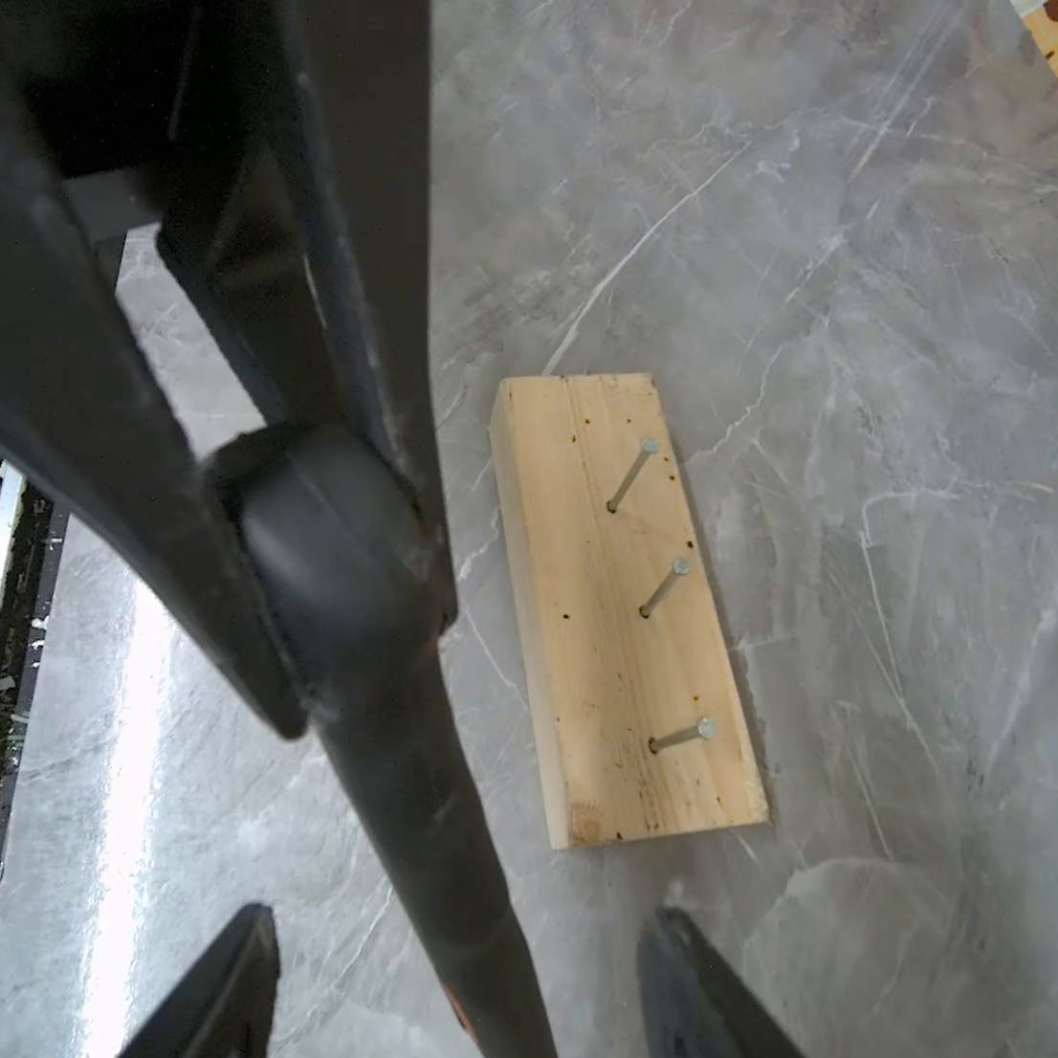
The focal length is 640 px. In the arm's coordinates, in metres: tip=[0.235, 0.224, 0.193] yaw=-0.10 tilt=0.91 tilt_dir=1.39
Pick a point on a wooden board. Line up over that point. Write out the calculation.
Wooden board: at (626, 637)
Where the gripper would land: (450, 935)
Offset right in the image ≈ 0.086 m
Offset up in the image ≈ 0.099 m
Image right, in the arm's axes = (cos(yaw), sin(yaw)) = (cos(-0.10), sin(-0.10)) = (0.995, -0.100)
Image up, in the arm's axes = (-sin(yaw), cos(yaw)) = (0.100, 0.995)
Move = offset right × image right + offset up × image up = 0.086 × (0.995, -0.100) + 0.099 × (0.100, 0.995) = (0.095, 0.090) m
Goal = tip + move = (0.235, 0.224) + (0.095, 0.090) = (0.330, 0.314) m
Distance to move = √(0.095² + 0.090²) = 0.131 m
Lined up to begin with (within 0.02 m)? 0.131 ≥ 0.02, so no
